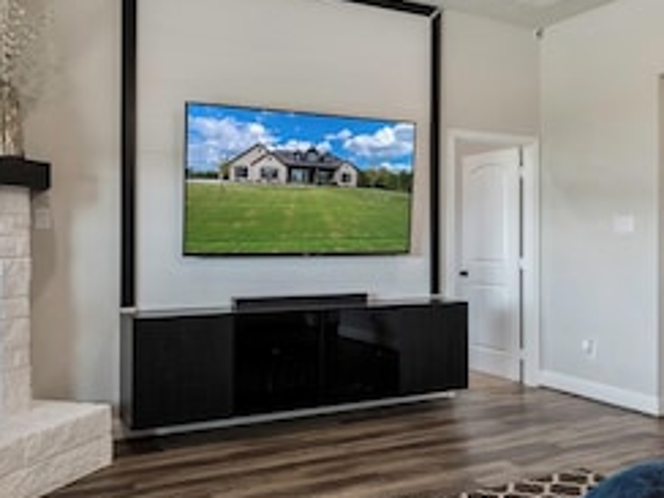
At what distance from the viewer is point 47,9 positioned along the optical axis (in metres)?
3.94

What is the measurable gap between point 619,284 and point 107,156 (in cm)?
342

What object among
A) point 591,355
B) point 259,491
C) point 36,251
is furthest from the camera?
point 591,355

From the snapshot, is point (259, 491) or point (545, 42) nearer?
point (259, 491)

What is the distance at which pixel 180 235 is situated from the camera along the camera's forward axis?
4291mm

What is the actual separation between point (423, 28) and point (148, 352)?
9.46 feet

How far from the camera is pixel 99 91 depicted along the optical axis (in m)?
4.08

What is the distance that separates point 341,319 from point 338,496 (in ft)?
4.70

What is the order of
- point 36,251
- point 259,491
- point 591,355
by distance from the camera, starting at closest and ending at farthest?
point 259,491, point 36,251, point 591,355

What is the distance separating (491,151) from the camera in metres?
6.04

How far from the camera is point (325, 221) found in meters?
4.58

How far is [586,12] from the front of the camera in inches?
197

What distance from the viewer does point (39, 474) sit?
3.24 meters

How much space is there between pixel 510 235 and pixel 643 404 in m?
1.78

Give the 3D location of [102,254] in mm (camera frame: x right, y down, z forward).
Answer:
(-1287, 29, 4122)

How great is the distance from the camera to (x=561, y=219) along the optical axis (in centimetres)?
528

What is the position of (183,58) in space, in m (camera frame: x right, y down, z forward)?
(-0.86, -1.14, 4.28)

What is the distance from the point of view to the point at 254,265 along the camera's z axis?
4.48m

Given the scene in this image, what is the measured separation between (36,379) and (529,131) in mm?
3833

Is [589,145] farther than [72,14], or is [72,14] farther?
[589,145]

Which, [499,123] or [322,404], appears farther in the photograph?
[499,123]

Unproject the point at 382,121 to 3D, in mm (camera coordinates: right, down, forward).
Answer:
(360, -862, 4725)

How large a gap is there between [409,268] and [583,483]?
6.63ft
